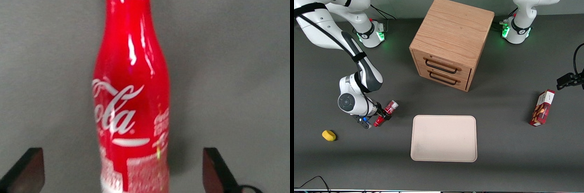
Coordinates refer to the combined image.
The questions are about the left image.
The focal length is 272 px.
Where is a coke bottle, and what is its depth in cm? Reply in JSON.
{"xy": [128, 67], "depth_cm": 15.0}
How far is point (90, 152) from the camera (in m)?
0.221
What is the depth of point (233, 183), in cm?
10.6
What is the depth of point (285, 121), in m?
0.223
